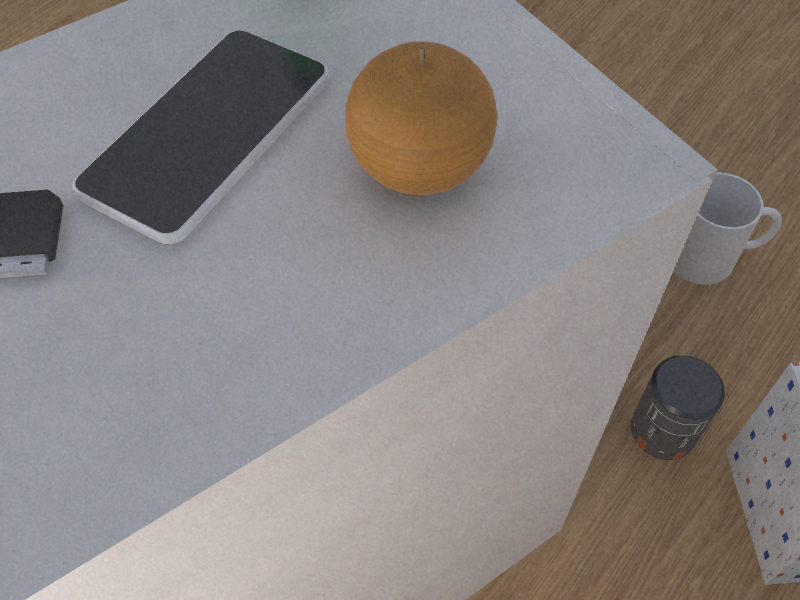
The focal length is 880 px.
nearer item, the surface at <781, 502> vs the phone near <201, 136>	the phone near <201, 136>
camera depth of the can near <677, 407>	34.9 in
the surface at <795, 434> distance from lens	31.9 in
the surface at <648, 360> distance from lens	41.1 in
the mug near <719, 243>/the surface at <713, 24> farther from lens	the surface at <713, 24>
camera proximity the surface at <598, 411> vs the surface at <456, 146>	the surface at <456, 146>
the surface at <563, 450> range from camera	27.3 in
